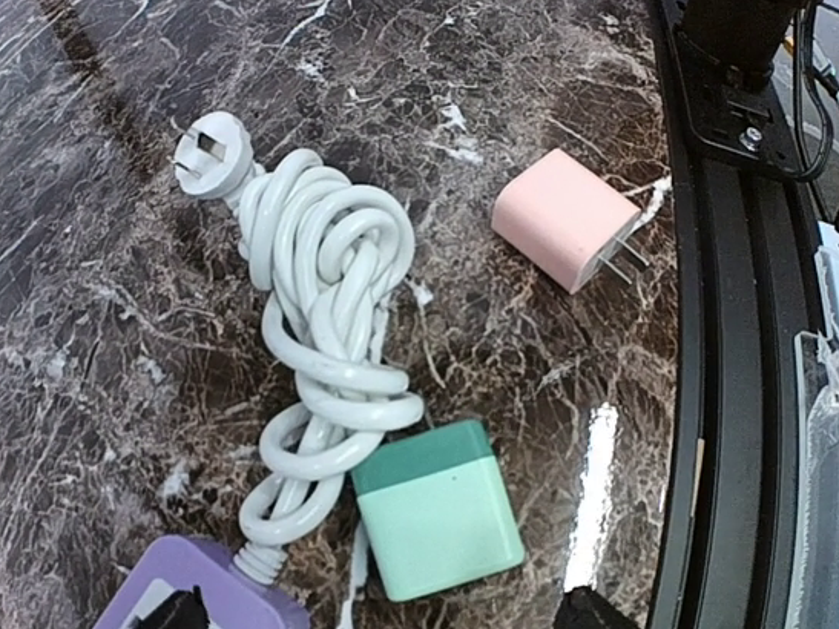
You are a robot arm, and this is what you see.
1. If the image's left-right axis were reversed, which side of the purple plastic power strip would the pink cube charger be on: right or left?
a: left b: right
a
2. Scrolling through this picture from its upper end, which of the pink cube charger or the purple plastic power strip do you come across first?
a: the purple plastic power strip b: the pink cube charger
b
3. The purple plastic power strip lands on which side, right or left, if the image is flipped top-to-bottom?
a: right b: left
b
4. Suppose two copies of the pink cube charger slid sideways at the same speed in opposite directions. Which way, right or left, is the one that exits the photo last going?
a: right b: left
b
